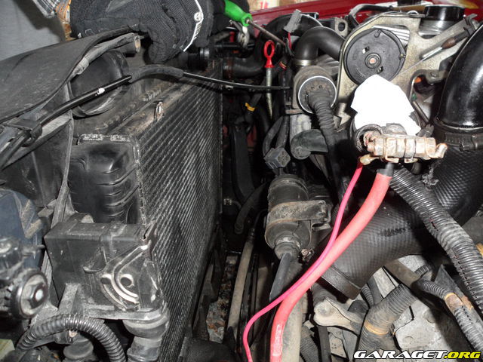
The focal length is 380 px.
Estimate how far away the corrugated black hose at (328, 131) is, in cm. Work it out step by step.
Opposite edges: (308, 90), (342, 198)
True size: about 17.0 cm
Size in pixels = sqrt((342 - 308)^2 + (198 - 90)^2) = 113 px
Depth = focal length * true size / size in pixels = 380 * 17.0 / 113 = 57.2 cm
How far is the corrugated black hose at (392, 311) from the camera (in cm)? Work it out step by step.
Opposite edges: (425, 264), (360, 350)
True size: about 13.7 cm
Size in pixels = sqrt((425 - 360)^2 + (350 - 264)^2) = 108 px
Depth = focal length * true size / size in pixels = 380 * 13.7 / 108 = 48.2 cm
